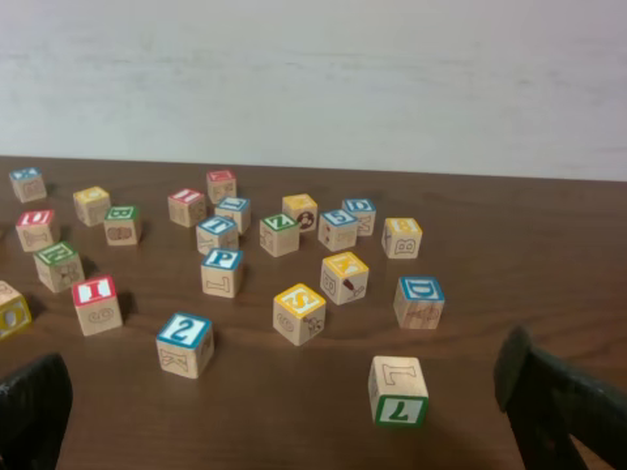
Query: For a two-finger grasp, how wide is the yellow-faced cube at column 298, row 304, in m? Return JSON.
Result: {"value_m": 0.042}
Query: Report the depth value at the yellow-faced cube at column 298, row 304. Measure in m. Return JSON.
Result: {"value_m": 0.311}
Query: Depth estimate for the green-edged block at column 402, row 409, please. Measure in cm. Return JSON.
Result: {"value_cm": 25.5}
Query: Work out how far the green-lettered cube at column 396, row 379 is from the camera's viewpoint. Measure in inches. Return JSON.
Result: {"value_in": 10.0}
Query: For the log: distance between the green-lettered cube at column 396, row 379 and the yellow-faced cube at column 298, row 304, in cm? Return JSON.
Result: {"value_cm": 8.7}
